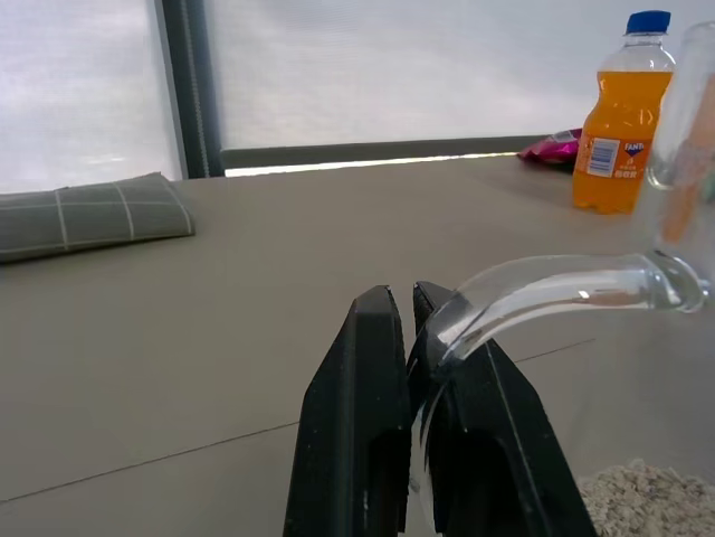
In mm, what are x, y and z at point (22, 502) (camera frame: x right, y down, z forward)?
(-102, 70, 131)

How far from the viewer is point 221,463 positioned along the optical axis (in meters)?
0.144

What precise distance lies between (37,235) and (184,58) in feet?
1.256

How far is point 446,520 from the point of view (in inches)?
2.65

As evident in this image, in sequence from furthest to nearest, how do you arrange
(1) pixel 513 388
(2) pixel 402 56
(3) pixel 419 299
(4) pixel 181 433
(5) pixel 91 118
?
(2) pixel 402 56 → (5) pixel 91 118 → (4) pixel 181 433 → (3) pixel 419 299 → (1) pixel 513 388

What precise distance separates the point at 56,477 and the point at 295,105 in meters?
0.582

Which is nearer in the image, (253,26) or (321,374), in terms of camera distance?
(321,374)

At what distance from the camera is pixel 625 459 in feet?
0.467

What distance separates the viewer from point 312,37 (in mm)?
603

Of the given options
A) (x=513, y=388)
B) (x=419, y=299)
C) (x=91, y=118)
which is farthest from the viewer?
(x=91, y=118)

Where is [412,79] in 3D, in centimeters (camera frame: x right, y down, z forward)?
(8.2, -29.8, 68.0)

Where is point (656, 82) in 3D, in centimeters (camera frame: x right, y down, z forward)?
(23.8, -15.3, 35.0)

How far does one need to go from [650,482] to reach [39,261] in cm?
34.0

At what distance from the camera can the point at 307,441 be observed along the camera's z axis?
6.1cm

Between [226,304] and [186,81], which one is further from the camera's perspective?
[186,81]

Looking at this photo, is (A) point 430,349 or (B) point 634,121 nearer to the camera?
(A) point 430,349

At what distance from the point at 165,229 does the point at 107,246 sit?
0.133ft

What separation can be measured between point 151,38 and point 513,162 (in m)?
0.486

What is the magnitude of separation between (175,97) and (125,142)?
8.9 cm

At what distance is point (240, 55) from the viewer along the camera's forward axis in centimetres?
58.3

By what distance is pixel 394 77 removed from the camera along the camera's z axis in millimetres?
669

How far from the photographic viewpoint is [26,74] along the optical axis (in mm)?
507

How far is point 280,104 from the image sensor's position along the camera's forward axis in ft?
2.060
